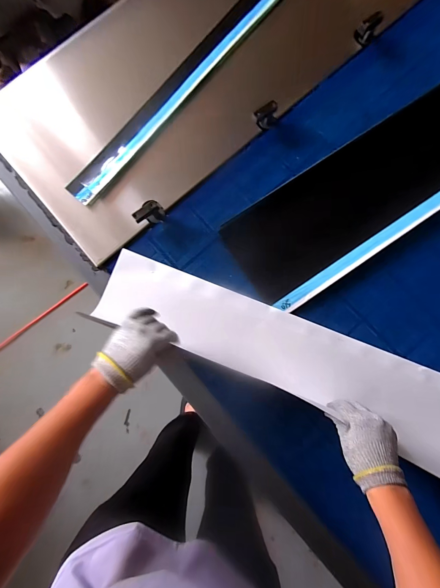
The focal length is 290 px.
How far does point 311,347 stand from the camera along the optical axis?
53.1cm

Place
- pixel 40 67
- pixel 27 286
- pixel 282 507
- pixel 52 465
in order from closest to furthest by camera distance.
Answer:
pixel 52 465 < pixel 282 507 < pixel 40 67 < pixel 27 286

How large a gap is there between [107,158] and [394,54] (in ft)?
2.01

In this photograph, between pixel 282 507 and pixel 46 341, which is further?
pixel 46 341

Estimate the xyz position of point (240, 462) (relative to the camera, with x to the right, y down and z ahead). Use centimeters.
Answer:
(4.0, 31.7, 53.9)

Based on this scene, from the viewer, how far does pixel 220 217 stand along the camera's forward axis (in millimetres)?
559

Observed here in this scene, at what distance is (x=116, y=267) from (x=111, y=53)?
0.55 metres

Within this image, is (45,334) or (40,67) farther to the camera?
(45,334)

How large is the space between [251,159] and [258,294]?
27.1 centimetres

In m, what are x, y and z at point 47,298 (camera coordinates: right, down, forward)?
(-0.891, 0.025, 1.472)

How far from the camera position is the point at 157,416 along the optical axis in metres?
1.19

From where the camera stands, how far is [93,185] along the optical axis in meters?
0.56

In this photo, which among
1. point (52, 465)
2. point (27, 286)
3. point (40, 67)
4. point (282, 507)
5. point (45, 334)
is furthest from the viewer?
point (27, 286)

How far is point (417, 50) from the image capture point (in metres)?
0.57

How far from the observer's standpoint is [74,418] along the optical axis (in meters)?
0.35

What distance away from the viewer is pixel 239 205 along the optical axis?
56.3cm

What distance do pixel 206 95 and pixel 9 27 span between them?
3.969 feet

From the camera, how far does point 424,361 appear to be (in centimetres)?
53.7

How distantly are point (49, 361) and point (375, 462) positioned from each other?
137.6cm

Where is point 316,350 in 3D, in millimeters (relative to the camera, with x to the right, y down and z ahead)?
(179, 105, 532)

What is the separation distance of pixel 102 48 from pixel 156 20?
15.0 cm

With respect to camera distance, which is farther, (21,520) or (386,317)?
(386,317)

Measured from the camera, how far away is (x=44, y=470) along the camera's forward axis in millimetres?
318
